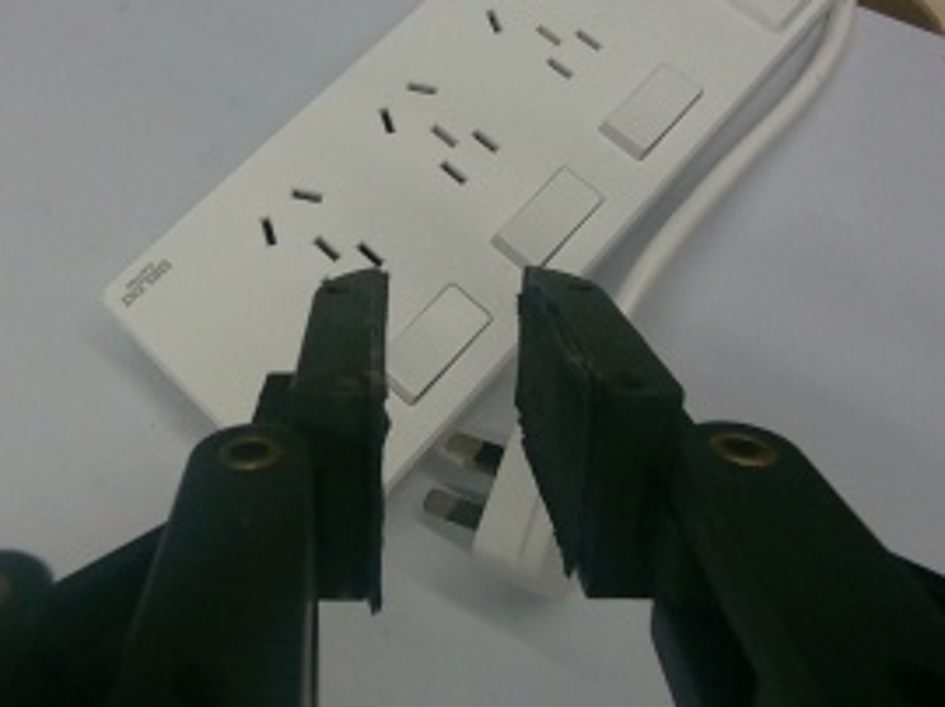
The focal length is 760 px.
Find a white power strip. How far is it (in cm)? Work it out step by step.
Position in the image: (474, 162)
Endpoints: (374, 45), (594, 265)
Size in the image = sqrt((594 - 374)^2 + (265 - 45)^2) = 311 px
Real size: about 8.5 cm
Distance = focal length * real size / size in the image = 760 * 8.5 / 311 = 20.8 cm
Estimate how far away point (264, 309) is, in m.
0.19
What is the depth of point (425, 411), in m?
0.18
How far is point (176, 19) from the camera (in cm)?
24.6
